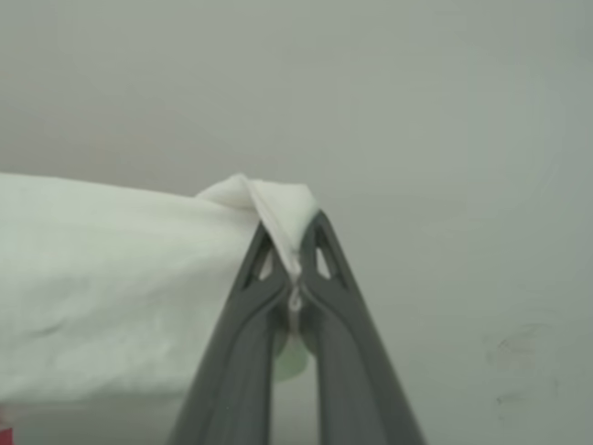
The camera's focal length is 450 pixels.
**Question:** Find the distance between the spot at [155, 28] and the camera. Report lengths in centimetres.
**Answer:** Roughly 40.8 cm

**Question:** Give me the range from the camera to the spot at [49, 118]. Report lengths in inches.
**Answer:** Roughly 17.7 in

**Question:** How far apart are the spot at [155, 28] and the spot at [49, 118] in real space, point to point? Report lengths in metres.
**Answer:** Roughly 0.149 m

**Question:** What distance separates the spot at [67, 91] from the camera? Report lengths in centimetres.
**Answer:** Roughly 43.6 cm

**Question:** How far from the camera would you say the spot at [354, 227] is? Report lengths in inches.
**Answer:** Roughly 19.6 in

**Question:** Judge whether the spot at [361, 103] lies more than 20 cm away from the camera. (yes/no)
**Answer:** Yes

